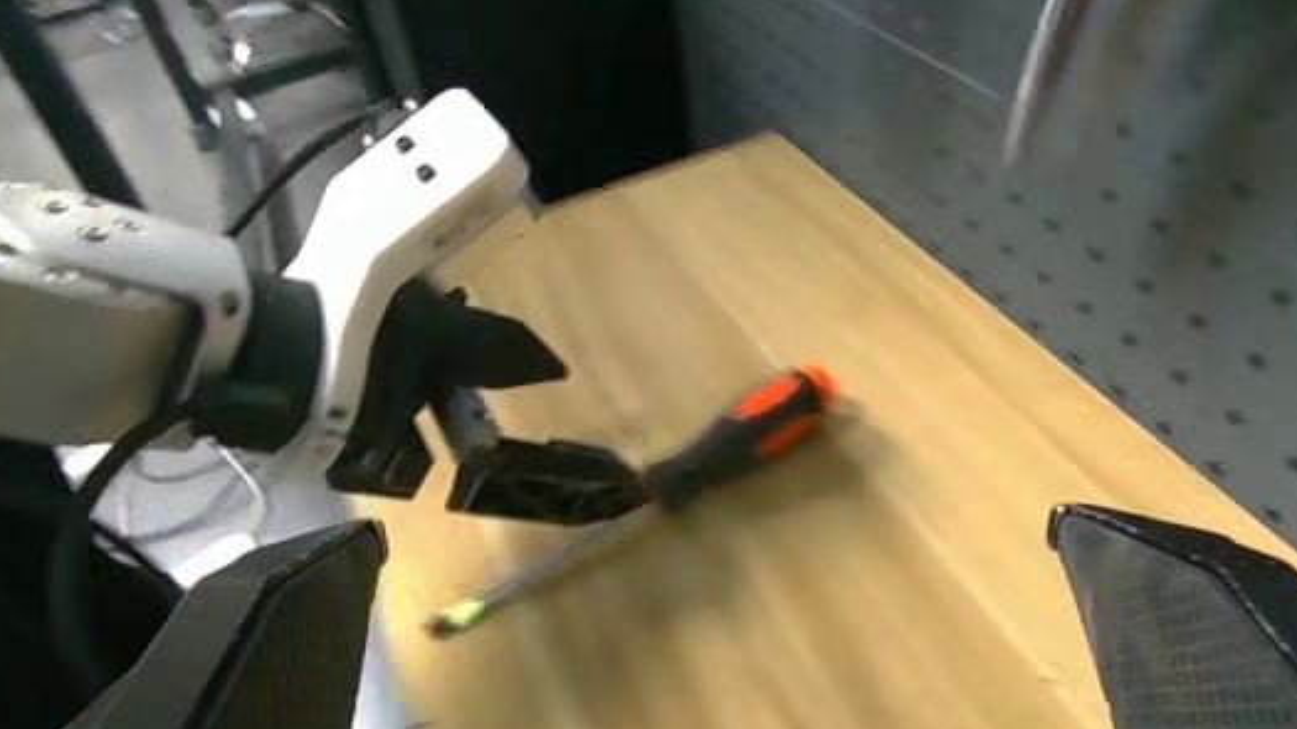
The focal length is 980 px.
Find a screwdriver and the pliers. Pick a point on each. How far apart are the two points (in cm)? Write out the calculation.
Screwdriver: pixel (781, 413), depth ≈ 37.7 cm
Pliers: pixel (1063, 21), depth ≈ 33.3 cm
Gap in the image plane ≈ 16.1 cm
Depth gap = 37.7 − 33.3 = 4.4 cm
Distance = √(gap in the image plane² + depth gap²) = √(16.1² + 4.4²) = 16.7 cm
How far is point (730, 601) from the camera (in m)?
0.343
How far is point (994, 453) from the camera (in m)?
0.373
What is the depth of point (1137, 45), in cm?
30.8
